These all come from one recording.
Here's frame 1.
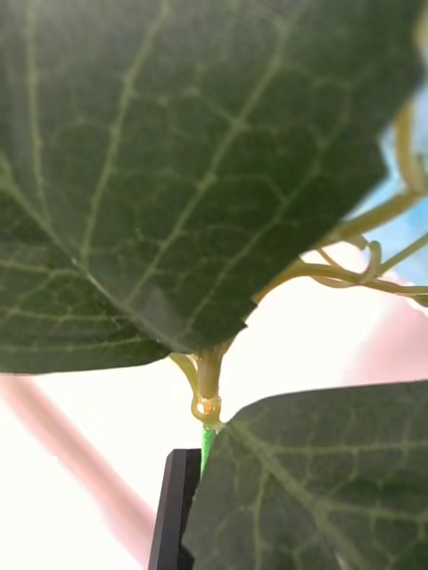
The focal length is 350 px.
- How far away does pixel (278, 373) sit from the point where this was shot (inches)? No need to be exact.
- 8 inches.
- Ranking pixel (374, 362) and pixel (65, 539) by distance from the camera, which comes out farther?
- Pixel (65, 539).
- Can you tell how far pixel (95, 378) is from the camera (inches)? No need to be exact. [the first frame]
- 8 inches.
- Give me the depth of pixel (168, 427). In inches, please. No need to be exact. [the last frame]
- 8 inches.
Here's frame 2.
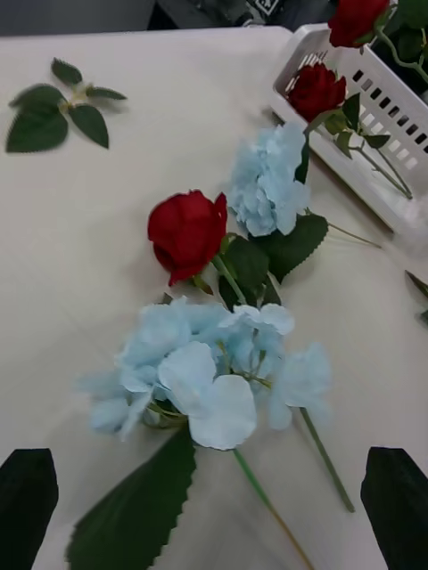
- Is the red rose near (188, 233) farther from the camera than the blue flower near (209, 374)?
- Yes.
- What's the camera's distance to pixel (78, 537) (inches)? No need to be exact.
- 8 inches.
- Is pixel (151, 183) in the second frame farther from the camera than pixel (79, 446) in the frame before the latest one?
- Yes.
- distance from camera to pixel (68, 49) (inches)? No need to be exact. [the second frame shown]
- 16 inches.
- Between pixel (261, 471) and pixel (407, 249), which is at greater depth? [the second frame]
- Pixel (407, 249).
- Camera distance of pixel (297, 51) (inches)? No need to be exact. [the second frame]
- 20 inches.
